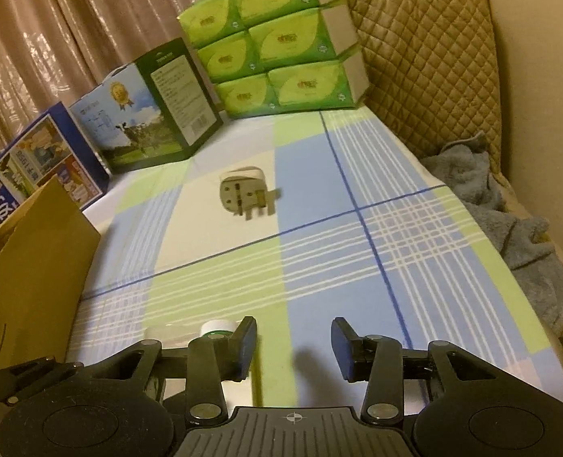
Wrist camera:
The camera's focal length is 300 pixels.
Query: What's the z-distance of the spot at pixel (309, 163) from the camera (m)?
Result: 0.356
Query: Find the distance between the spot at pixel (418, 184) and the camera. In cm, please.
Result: 27.0
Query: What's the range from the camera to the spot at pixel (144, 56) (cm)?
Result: 39.0
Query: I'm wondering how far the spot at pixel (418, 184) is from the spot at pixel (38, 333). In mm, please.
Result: 428
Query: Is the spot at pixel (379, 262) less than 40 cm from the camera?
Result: Yes.
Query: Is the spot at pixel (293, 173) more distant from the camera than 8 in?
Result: Yes.
